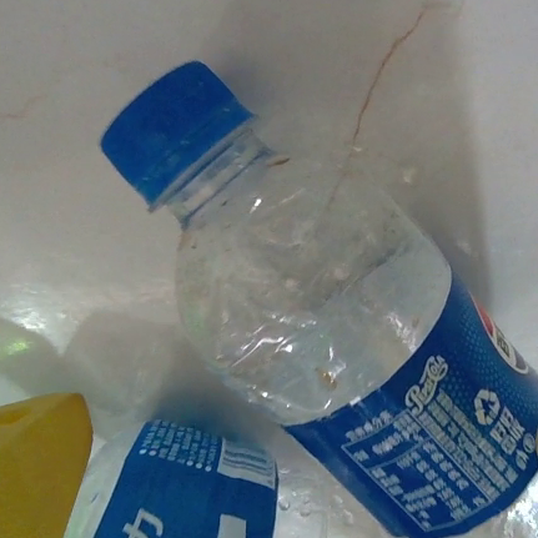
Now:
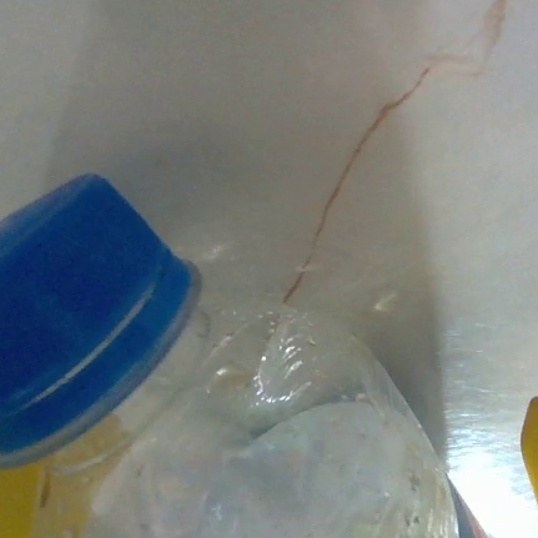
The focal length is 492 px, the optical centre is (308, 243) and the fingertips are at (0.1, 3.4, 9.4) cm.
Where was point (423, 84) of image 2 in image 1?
[420, 24]
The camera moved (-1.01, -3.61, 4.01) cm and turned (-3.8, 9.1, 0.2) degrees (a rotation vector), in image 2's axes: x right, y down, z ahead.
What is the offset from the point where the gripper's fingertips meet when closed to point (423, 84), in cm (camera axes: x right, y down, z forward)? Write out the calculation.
Match in image 1: (420, 24)
Lens distortion: small
Corrected for the turn = (420, 24) rotated by (3.8, -9.1, -0.2) degrees = (341, -11)
Shift in y = -11 - 84 = -95 px
Pixels from centre = -11 - 243 = -254 px
Depth = (focal length × move down - pixels from centre × move ahead) / shift = (492 × (-3.61) - (-254) × 4.01) / (-95) = (-1776.12 - (-1018.54)) / (-95) = -757.58 / (-95) = 8.0 cm
Right of the camera = (x - centre x) × depth / focal length = (423 - 308) × 8.0 / 492 = 1.9 cm
Down from the camera = (y - centre y) × depth / focal length = (84 - 243) × 8.0 / 492 = -2.6 cm
Offset = (right, down, depth) - fingertips = (1.9, -2.6, 8.0) - (0.1, 3.4, 9.4) = (1.8, -6.0, -1.4) cm
Between the fingers? no
